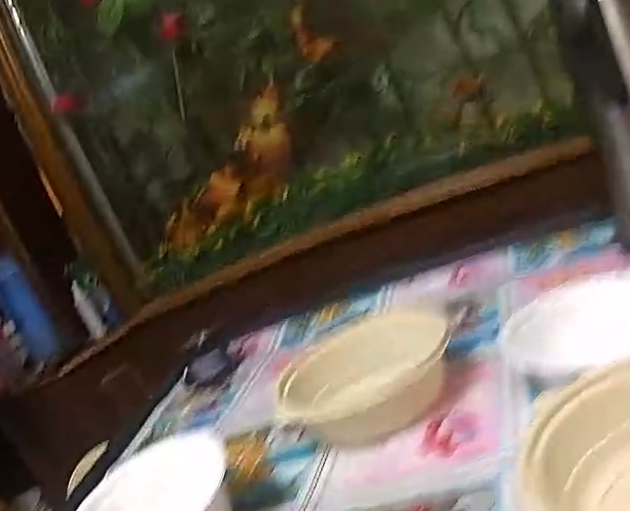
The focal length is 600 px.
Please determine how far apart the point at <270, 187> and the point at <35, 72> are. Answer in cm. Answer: approx 80.3cm
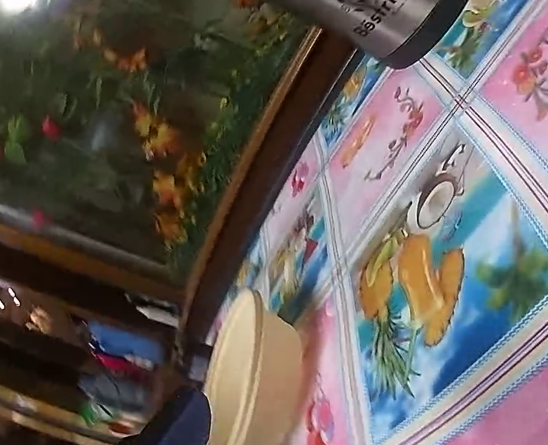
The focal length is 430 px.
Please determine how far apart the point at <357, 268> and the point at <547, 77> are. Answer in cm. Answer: approx 16.7cm
